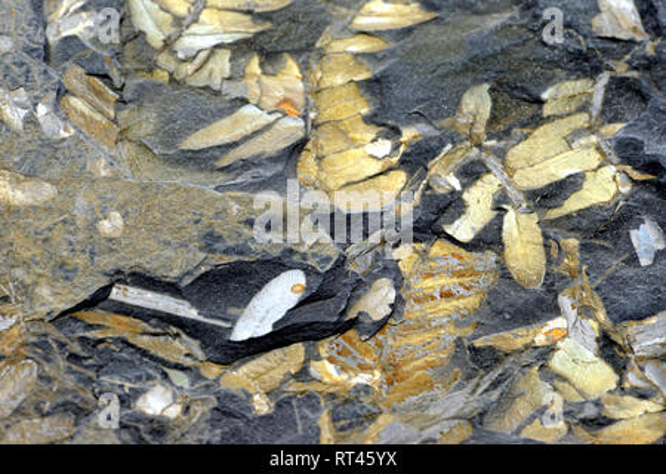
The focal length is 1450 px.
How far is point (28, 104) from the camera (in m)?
0.262
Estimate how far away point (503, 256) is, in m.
0.274
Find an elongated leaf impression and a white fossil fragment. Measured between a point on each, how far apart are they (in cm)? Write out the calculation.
Elongated leaf impression: at (524, 248), depth ~ 27.2 cm
White fossil fragment: at (160, 304), depth ~ 26.7 cm
Difference in the image plane ~ 6.8 cm
Depth difference = 27.2 - 26.7 = 0.5 cm
Straight-line distance = sqrt(difference in the image plane**2 + depth difference**2) = sqrt(6.8**2 + 0.5**2) = 6.8 cm
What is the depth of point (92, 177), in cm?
26.4
